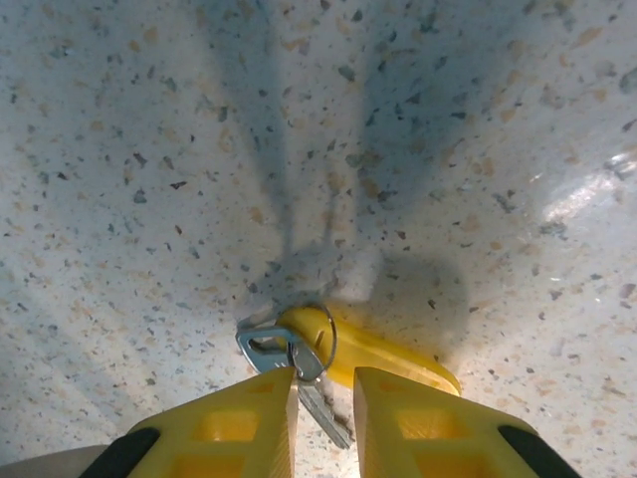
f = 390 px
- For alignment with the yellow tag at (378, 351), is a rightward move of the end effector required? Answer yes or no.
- Yes.
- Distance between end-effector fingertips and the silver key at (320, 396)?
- 20 mm.
